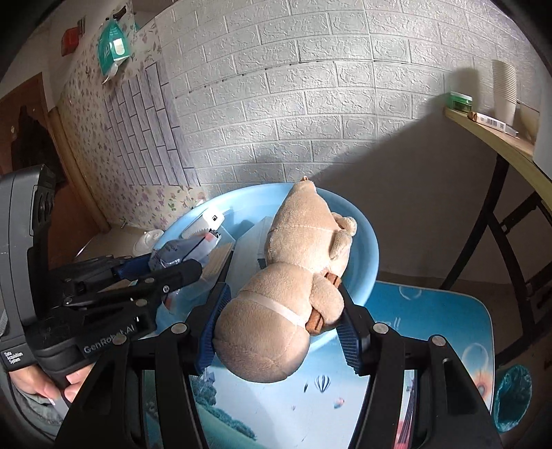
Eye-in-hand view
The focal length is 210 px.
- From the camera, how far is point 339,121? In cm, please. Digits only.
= 49.6
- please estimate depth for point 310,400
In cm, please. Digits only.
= 15.4
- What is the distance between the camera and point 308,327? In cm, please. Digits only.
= 8.6
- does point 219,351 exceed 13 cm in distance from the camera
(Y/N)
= N
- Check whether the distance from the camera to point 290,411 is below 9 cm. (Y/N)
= N
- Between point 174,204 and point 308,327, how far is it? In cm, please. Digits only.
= 108.9
